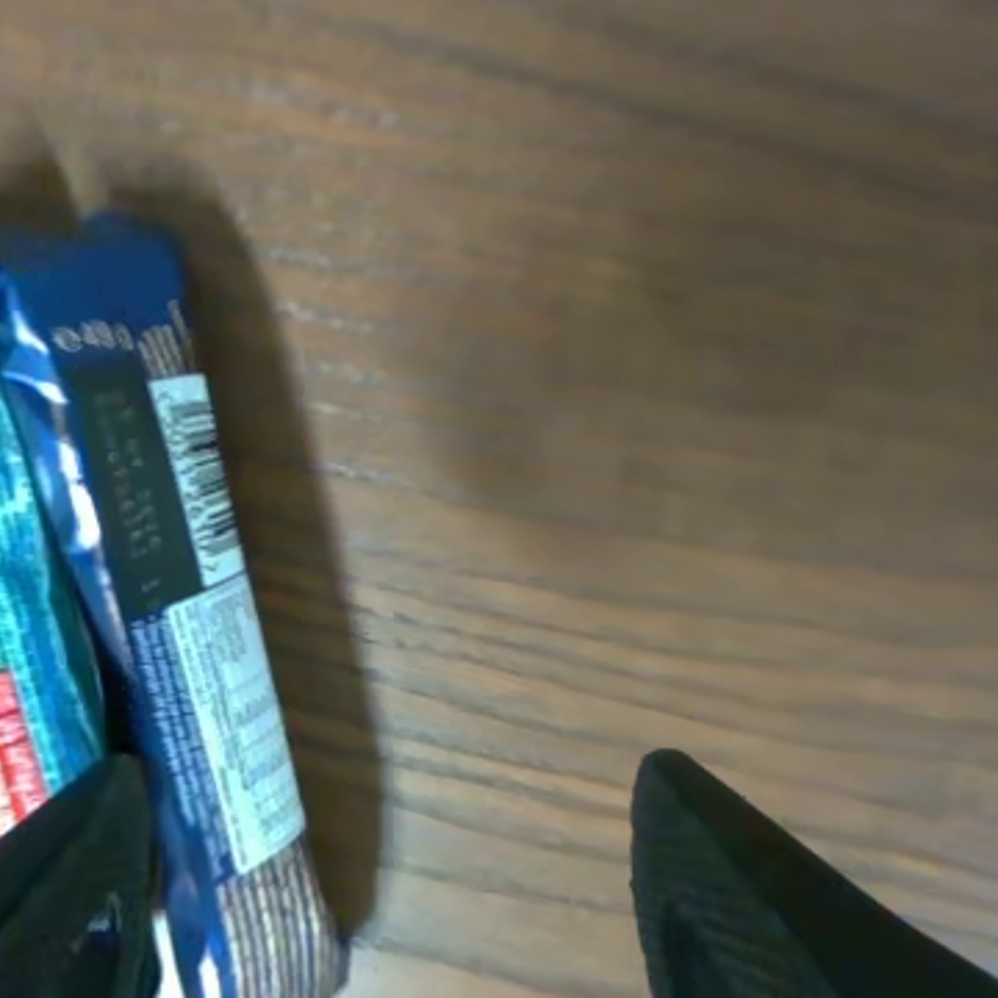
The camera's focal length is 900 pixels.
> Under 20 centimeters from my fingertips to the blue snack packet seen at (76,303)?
Yes.
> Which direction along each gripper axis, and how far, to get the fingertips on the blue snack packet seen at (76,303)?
4.2 centimeters left, 4.3 centimeters up, 5.2 centimeters forward.
